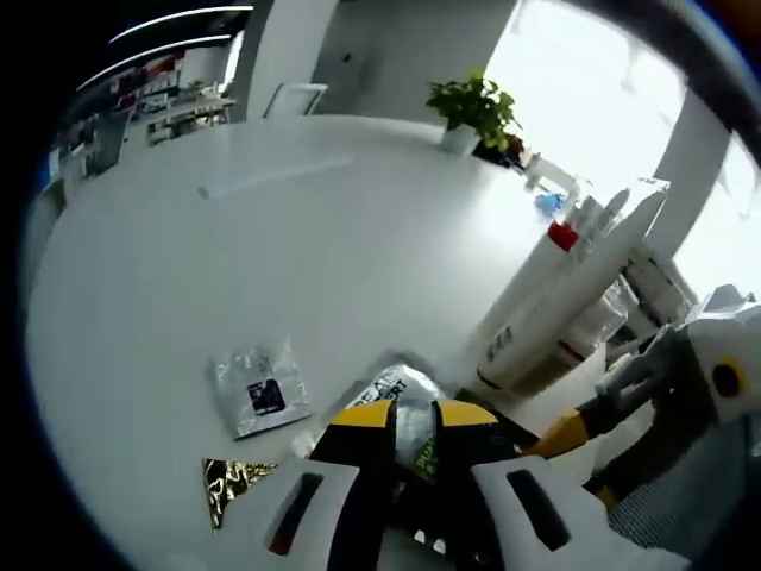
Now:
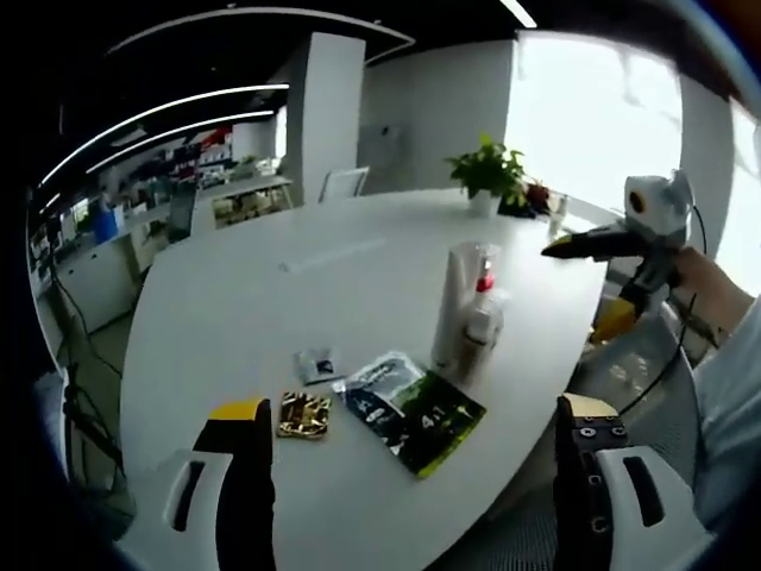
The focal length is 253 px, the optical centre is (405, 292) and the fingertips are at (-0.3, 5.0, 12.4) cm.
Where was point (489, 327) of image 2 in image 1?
[602, 334]
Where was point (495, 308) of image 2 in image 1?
[617, 304]
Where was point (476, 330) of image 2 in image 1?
[583, 337]
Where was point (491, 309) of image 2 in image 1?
[614, 304]
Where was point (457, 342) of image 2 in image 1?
[538, 347]
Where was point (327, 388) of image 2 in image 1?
[280, 446]
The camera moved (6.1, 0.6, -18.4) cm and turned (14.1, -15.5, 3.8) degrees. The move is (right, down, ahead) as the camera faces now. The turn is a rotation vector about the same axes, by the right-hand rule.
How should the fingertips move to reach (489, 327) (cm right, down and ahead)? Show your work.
Same point in image 1: (602, 334)
Lens distortion: too large to triangulate
Depth ≈ 25.8 cm
Right of the camera ≈ 8.9 cm
Down from the camera ≈ 3.7 cm
From the fingertips = (right, down, depth) - fingertips = (8.9, 3.7, 25.8) - (-0.3, 5.0, 12.4) = (9.2, -1.3, 13.4) cm
Between the fingers? no
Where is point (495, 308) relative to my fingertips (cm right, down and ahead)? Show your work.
Same point in image 1: (617, 304)
Lens distortion: too large to triangulate
Depth ≈ 25.7 cm
Right of the camera ≈ 9.5 cm
Down from the camera ≈ 1.7 cm
From the fingertips = (right, down, depth) - fingertips = (9.5, 1.7, 25.7) - (-0.3, 5.0, 12.4) = (9.8, -3.3, 13.3) cm
Between the fingers? no
